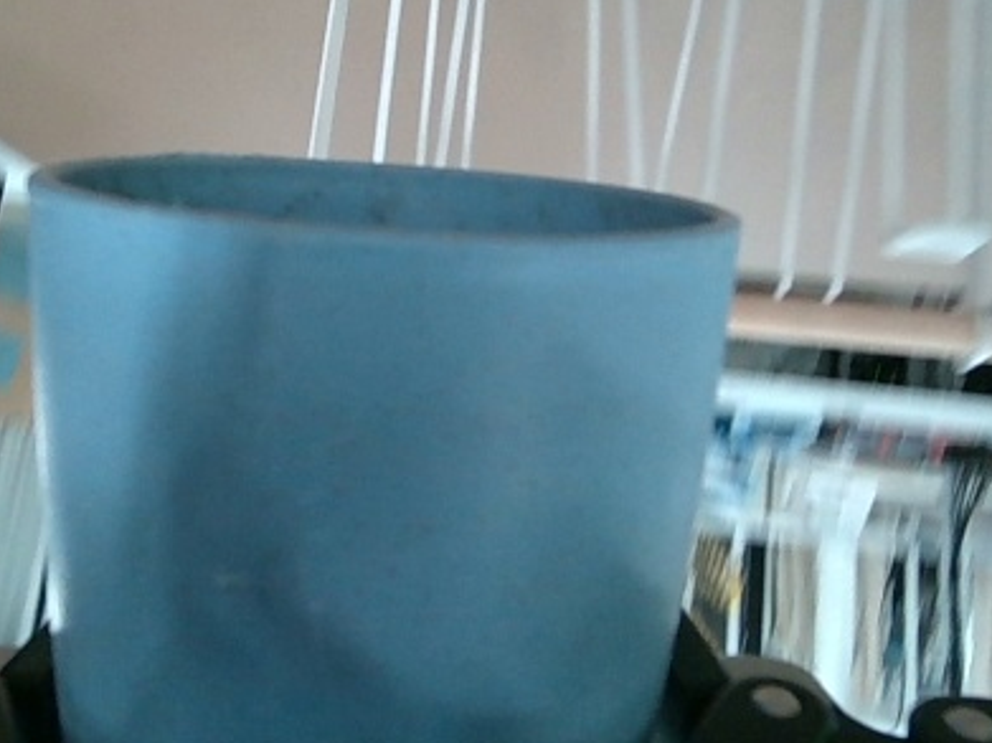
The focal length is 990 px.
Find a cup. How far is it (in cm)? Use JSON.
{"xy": [381, 485], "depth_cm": 8.1}
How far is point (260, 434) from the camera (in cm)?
8.1
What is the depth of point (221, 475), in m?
0.082
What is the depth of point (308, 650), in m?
0.085
